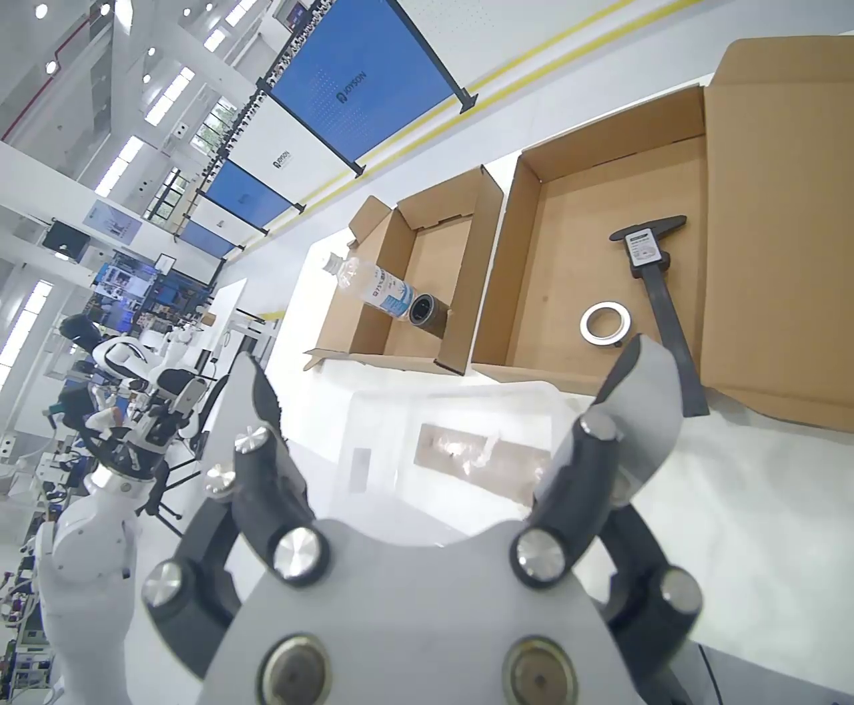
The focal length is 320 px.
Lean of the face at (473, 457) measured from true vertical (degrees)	89
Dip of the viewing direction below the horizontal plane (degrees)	43
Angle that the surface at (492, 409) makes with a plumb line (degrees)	87
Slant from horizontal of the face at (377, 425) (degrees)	82
